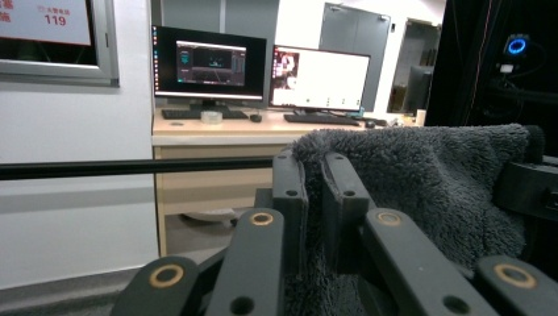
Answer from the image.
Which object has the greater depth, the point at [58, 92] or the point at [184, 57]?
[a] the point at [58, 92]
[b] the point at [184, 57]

[b]

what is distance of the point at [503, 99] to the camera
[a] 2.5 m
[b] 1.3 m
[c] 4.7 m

[b]

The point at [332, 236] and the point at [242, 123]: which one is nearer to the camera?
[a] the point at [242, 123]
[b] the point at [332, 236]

[b]

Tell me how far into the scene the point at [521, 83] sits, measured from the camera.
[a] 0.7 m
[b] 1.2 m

[b]

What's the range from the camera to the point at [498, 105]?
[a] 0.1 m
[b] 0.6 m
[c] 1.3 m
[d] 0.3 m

[c]

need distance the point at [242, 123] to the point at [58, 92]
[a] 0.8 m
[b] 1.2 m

[a]

